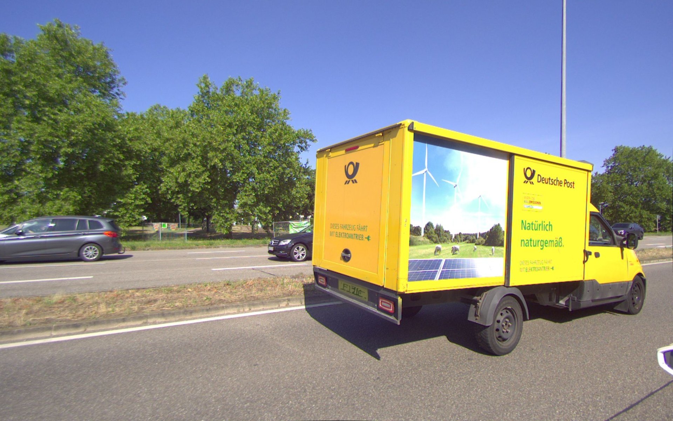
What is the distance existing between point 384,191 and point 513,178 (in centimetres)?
180

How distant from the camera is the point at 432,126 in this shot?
314cm

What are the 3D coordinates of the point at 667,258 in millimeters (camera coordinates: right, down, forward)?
(12628, 1660, 13276)

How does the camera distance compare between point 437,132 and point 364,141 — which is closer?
point 364,141

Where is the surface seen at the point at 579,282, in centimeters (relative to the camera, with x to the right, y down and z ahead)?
(329, 91, 471)

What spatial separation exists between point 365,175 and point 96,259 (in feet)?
42.3

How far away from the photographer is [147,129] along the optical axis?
28685 mm

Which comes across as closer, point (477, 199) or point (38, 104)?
point (477, 199)

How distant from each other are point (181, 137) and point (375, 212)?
29357mm

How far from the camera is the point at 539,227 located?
4.11 meters

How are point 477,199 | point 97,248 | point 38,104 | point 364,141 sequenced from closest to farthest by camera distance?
point 364,141 → point 477,199 → point 97,248 → point 38,104

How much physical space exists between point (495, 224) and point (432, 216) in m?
0.92

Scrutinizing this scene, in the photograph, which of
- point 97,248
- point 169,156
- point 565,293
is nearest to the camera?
point 565,293

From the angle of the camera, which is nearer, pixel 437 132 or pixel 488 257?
pixel 437 132

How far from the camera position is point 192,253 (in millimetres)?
14298

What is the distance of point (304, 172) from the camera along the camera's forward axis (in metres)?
2.56

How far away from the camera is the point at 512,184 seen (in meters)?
3.84

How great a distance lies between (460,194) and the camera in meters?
3.41

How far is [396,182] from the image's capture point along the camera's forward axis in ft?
10.0

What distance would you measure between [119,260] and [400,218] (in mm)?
11666

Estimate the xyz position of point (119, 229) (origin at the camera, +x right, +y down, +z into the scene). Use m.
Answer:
(-8.15, 0.59, 12.82)

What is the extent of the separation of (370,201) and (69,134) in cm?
2609

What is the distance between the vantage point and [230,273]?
27.4ft
